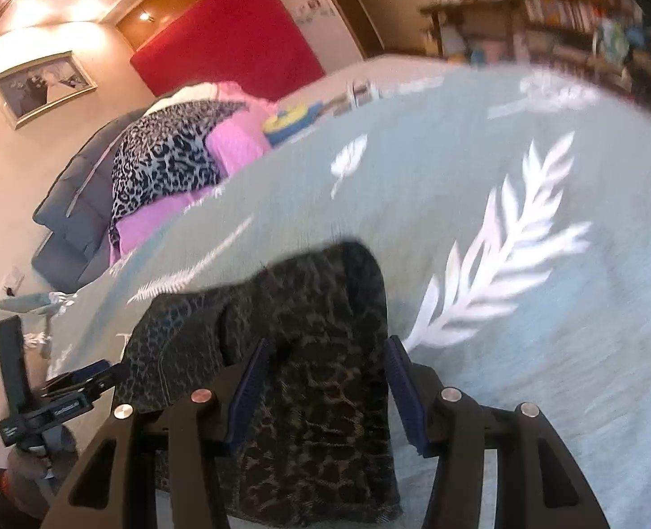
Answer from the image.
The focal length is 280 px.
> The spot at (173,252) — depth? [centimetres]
Estimated at 42.5 centimetres.
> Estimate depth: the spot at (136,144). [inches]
Approximately 32.9 inches.
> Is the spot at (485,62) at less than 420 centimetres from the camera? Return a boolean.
true
